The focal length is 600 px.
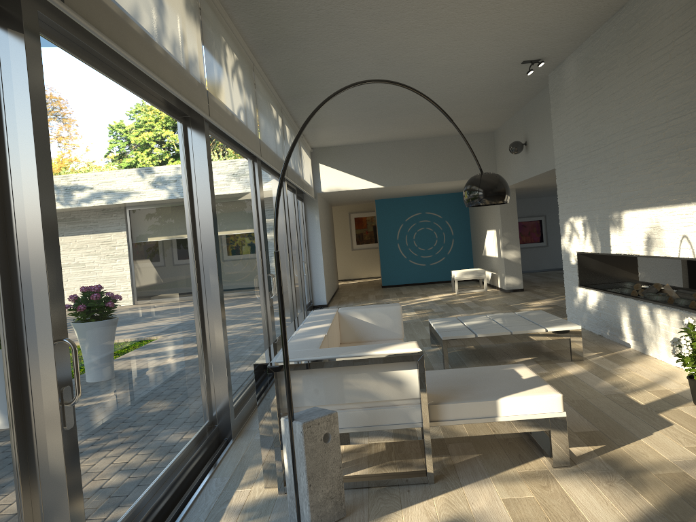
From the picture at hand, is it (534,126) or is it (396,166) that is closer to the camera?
(534,126)

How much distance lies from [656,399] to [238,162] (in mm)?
3578

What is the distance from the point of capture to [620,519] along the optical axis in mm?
2450

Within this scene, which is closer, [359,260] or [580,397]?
[580,397]

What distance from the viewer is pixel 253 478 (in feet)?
10.6

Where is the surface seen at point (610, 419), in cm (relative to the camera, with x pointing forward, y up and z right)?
(369, -102, 161)

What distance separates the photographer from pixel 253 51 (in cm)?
558

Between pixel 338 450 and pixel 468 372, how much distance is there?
1253 mm

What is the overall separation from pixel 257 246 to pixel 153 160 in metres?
2.39

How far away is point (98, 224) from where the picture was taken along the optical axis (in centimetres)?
251

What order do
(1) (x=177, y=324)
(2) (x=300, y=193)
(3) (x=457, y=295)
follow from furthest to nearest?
1. (3) (x=457, y=295)
2. (2) (x=300, y=193)
3. (1) (x=177, y=324)

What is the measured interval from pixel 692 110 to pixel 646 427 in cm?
227

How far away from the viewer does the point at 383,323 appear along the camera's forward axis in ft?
16.5

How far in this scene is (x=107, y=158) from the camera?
8.70 ft

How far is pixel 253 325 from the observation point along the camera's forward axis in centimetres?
506

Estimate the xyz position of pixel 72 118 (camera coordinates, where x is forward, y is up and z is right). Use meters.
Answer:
(2.36, 0.53, -1.08)

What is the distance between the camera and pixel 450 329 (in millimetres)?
5700

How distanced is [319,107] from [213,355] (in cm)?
189

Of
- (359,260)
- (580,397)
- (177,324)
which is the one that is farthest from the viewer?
(359,260)

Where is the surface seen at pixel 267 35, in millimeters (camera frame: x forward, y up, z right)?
(5202, 1878, -695)

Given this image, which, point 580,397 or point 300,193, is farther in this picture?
point 300,193

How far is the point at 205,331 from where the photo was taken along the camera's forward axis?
3884 mm

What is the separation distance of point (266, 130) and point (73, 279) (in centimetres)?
419
